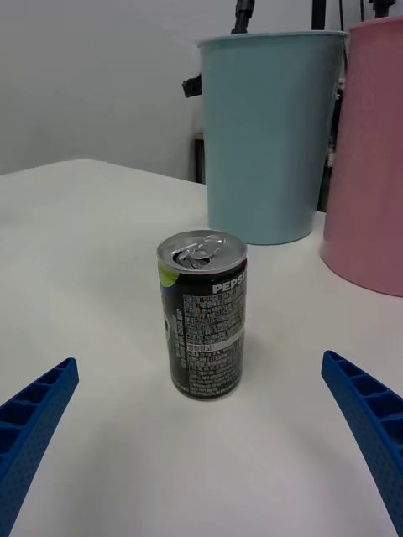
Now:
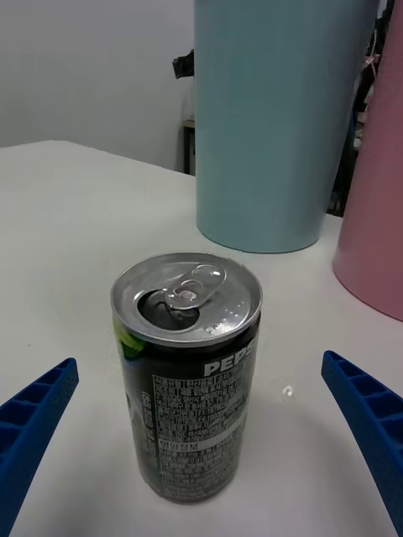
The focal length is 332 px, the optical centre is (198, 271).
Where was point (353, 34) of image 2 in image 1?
[322, 72]
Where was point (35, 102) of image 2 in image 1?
[58, 125]
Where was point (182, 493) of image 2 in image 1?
[202, 389]
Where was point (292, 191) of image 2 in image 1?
[284, 193]
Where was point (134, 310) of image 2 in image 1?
[171, 260]
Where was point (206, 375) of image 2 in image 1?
[214, 292]
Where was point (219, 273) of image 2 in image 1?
[221, 241]
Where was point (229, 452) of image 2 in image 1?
[232, 359]
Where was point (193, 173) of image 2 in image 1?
[204, 180]
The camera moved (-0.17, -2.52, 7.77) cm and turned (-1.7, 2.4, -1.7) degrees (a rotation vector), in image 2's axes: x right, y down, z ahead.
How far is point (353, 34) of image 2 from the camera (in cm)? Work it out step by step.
In image 1: (322, 72)
Lens distortion: too large to triangulate
Depth ≈ 24.8 cm
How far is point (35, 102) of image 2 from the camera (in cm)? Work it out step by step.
In image 1: (58, 125)
Lens distortion: small
With the camera's turn undone = (58, 125) rotated by (1.7, -2.4, 1.7) degrees = (44, 106)
Shift in x = 44 − 35 = 9 px, too small to triangulate
Depth ≈ 121.2 cm
